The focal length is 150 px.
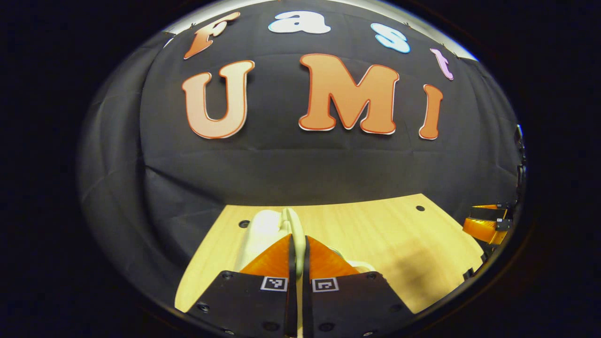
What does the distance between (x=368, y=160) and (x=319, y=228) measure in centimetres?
36.2

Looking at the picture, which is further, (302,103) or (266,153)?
(266,153)

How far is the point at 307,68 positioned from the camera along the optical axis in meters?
0.386

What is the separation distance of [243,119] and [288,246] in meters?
0.488

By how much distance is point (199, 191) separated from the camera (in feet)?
2.062

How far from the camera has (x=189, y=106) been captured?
0.430 meters

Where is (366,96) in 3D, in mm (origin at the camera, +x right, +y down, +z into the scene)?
(235, -303, 430)

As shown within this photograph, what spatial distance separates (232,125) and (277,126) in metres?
0.166

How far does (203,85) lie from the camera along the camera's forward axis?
0.392 metres

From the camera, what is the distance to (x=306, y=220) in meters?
0.590

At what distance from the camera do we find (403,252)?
346 millimetres

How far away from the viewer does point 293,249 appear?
0.357 feet

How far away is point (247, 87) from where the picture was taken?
0.418 meters

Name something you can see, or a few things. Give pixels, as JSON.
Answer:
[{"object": "lid", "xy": [265, 230]}]

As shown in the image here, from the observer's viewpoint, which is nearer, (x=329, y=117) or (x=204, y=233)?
(x=329, y=117)

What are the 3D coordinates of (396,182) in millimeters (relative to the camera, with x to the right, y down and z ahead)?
(468, 59, 624)

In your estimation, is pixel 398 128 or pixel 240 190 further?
pixel 240 190

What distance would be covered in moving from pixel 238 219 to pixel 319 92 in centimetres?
65.5
